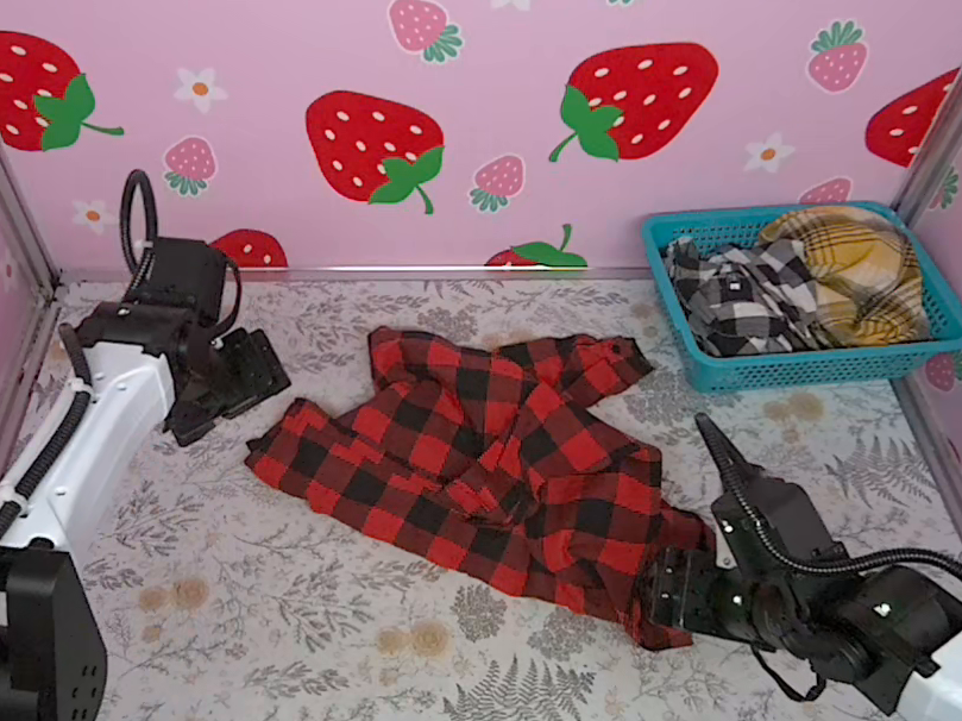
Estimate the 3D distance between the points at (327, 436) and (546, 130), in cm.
47.0
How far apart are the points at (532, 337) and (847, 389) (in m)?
0.403
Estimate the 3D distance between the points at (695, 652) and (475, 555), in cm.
24.6
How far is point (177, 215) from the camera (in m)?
1.193
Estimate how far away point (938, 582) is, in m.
0.944
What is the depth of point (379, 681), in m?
0.876
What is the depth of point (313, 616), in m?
0.918
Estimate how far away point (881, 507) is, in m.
1.002
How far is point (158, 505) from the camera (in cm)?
100.5
